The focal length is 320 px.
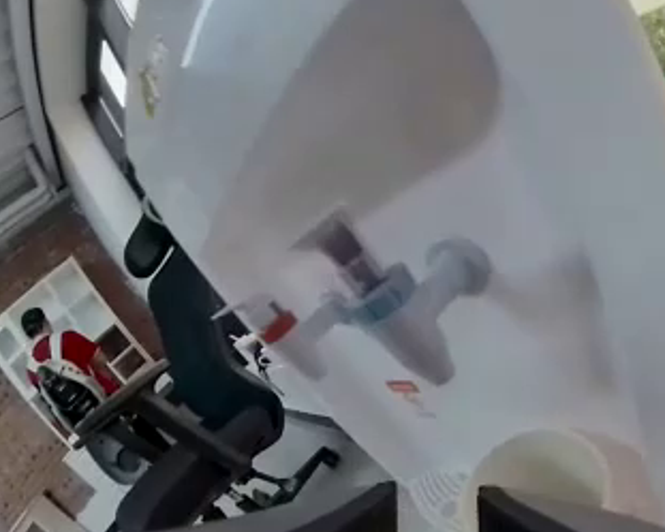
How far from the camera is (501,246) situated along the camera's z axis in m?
0.117

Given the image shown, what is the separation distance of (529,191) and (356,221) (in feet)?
0.277

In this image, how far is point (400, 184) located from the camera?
13.7cm

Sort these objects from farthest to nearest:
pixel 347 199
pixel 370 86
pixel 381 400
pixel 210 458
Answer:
pixel 210 458, pixel 381 400, pixel 347 199, pixel 370 86

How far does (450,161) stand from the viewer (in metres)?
0.116

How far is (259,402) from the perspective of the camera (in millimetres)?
893

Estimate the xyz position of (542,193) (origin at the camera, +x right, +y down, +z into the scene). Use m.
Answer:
(0.069, -0.028, 0.096)

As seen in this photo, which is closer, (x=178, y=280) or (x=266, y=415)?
(x=266, y=415)

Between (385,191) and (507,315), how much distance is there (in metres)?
0.078

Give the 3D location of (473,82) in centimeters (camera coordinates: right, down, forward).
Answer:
(4.2, -6.3, 9.7)

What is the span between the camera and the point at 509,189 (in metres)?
0.104

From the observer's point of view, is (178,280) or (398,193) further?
(178,280)

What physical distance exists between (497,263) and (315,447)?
55.93 inches

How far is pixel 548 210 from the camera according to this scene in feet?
0.317

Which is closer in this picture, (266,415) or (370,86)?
(370,86)

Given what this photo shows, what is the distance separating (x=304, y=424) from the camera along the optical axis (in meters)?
1.489

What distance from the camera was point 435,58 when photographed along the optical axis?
4.01 inches

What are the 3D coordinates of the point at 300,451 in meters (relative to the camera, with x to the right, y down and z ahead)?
(-0.184, 0.818, 1.338)

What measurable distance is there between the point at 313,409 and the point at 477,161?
1481 millimetres

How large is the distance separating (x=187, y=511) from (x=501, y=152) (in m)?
0.903

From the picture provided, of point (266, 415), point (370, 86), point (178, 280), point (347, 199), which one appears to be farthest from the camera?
point (178, 280)

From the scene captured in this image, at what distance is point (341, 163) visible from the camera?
0.500ft

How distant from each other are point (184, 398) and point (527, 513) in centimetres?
126.1
